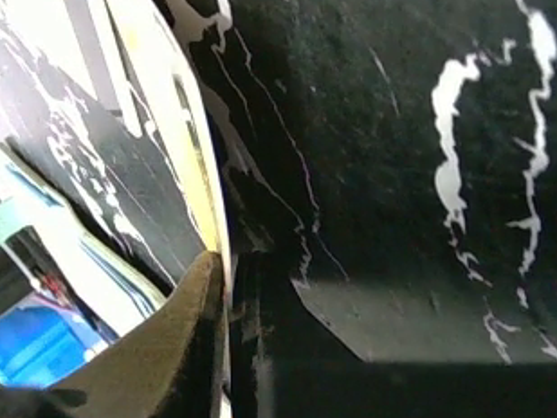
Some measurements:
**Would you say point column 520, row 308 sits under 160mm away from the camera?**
yes

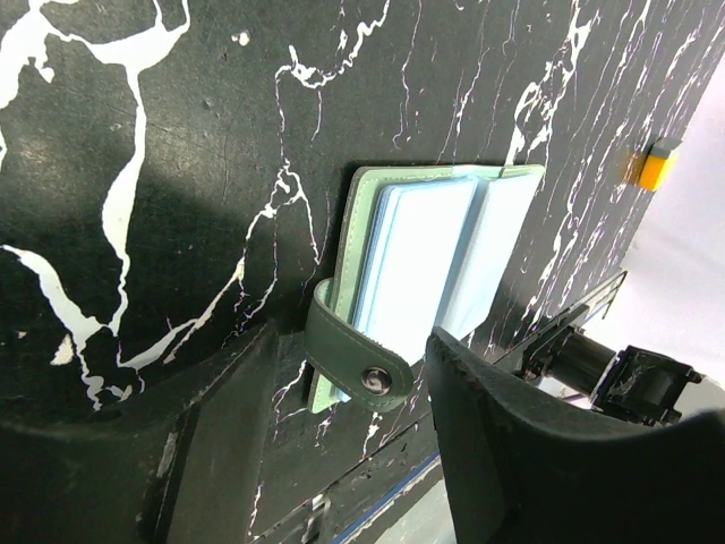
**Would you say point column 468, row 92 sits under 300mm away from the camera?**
yes

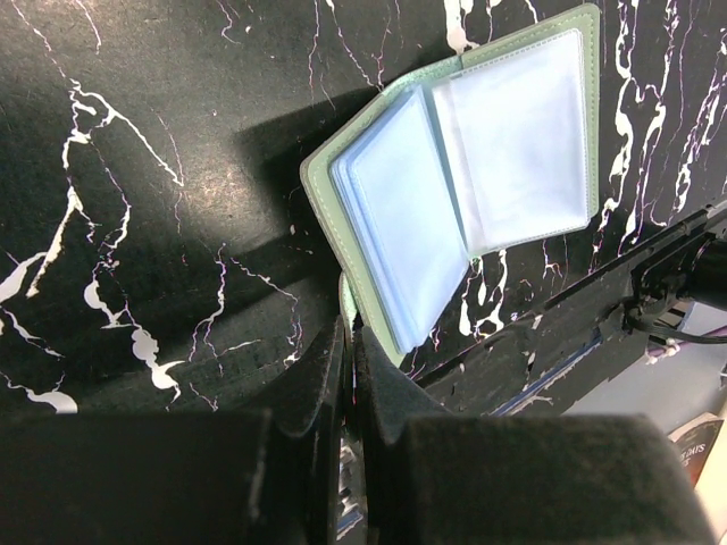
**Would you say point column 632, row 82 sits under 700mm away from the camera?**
yes

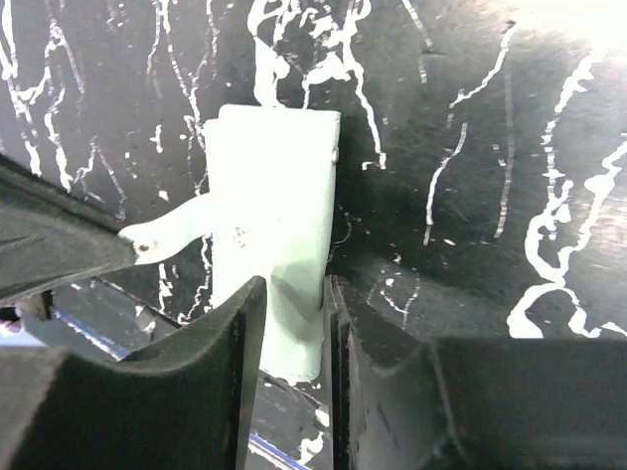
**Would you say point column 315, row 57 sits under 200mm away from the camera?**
yes

